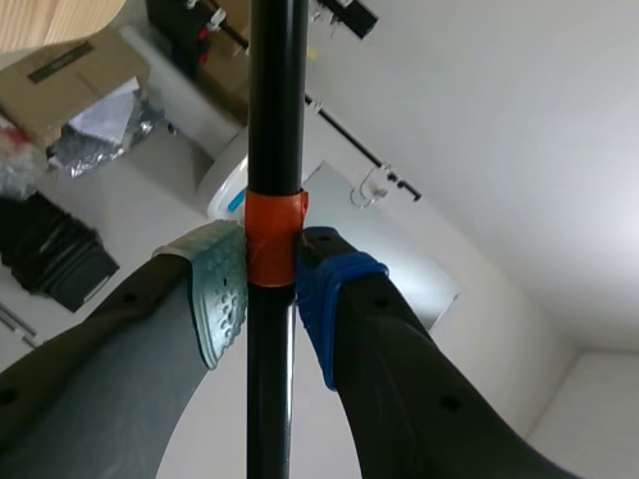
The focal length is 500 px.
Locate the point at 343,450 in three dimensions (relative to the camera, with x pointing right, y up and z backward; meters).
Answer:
(0.106, -0.922, -2.209)

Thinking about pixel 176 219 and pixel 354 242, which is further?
pixel 354 242

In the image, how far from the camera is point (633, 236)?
1662mm

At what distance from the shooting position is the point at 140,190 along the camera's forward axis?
2128 mm

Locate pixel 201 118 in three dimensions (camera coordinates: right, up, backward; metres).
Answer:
(-0.470, 0.483, -1.988)

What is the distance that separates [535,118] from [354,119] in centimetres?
94.3

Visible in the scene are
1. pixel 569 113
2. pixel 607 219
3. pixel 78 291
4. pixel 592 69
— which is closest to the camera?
pixel 592 69

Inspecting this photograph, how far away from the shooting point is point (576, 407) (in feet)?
7.416

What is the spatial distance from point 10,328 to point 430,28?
5.697 feet

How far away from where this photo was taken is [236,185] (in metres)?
2.065

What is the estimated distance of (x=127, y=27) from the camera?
1958 mm

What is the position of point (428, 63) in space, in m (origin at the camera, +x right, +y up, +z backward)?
(0.371, 0.601, -1.694)

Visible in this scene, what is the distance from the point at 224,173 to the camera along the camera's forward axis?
77.24 inches

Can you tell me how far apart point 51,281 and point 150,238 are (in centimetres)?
42.7

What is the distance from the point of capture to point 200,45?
2.020 m

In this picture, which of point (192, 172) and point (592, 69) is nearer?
point (592, 69)

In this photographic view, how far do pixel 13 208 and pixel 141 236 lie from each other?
0.485 meters

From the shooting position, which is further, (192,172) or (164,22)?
(192,172)

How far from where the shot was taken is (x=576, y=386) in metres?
2.367

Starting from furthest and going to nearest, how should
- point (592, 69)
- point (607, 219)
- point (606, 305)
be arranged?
1. point (606, 305)
2. point (607, 219)
3. point (592, 69)

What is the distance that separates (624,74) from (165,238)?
67.92 inches

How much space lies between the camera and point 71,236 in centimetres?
184.6

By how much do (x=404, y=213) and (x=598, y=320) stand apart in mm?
988
